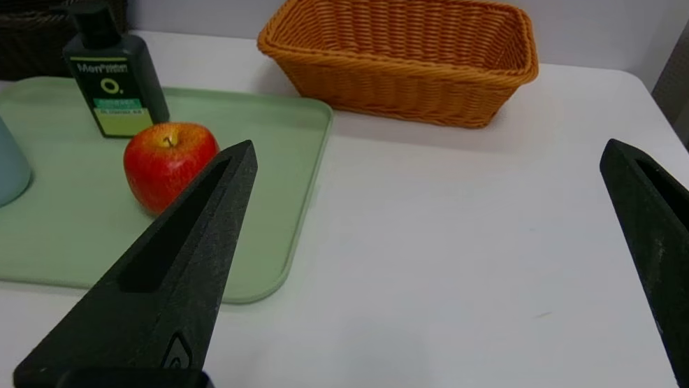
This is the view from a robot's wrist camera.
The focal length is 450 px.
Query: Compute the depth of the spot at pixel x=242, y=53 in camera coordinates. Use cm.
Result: 62.5 centimetres
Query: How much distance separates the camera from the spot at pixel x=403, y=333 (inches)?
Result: 13.0 inches
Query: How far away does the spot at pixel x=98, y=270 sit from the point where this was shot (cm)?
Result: 37.6 centimetres
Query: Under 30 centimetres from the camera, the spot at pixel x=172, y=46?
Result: Nope
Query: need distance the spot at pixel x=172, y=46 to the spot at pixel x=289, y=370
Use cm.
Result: 50.2 centimetres
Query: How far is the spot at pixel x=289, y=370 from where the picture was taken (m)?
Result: 0.315 metres
